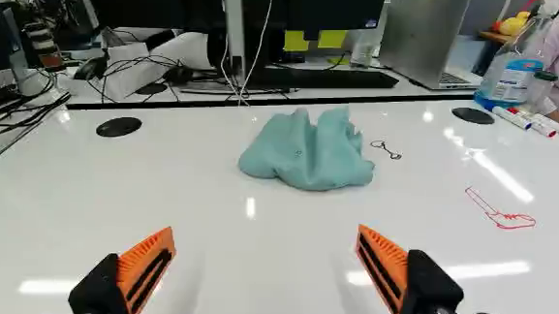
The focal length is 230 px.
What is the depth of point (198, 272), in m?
0.25
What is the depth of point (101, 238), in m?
0.27
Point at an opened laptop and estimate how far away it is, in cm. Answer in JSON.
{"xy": [424, 36], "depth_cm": 64.6}
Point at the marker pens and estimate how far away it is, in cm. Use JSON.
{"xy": [511, 118], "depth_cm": 53.0}
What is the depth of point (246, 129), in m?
0.49
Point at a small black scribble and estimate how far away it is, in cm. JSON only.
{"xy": [383, 145], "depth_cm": 45.0}
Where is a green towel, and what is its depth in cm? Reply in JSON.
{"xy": [308, 154], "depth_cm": 37.9}
